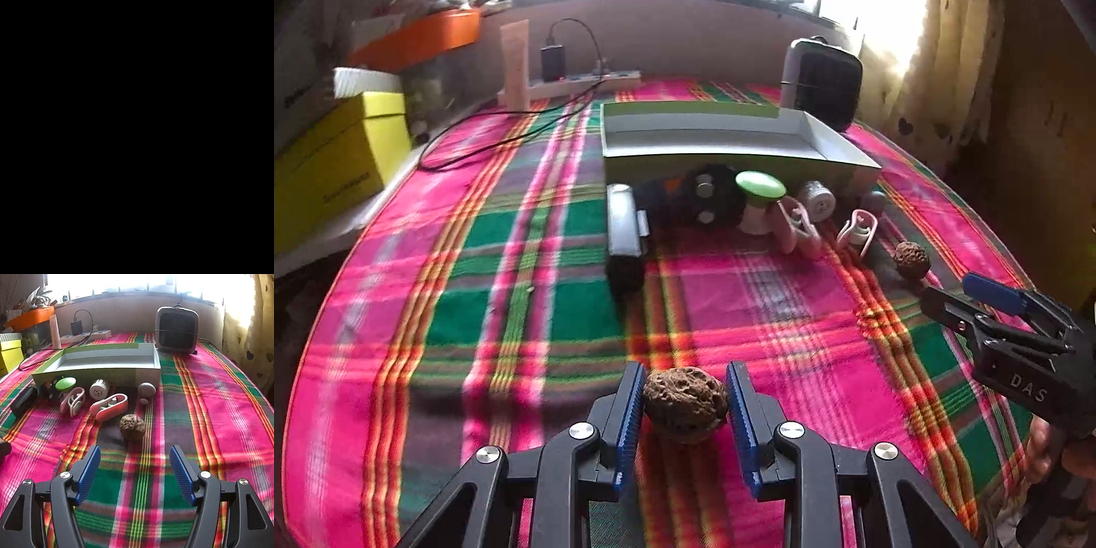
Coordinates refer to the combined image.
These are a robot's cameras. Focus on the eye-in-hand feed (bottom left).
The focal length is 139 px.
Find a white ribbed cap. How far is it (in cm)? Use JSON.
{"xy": [99, 389], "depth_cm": 18.8}
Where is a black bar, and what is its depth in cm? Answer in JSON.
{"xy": [23, 402], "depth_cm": 17.9}
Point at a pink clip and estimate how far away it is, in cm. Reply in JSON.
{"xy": [110, 406], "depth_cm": 16.6}
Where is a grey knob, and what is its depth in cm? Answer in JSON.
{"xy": [146, 390], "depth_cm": 19.0}
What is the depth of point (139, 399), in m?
0.19
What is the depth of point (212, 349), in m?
0.43
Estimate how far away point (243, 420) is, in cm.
16.4
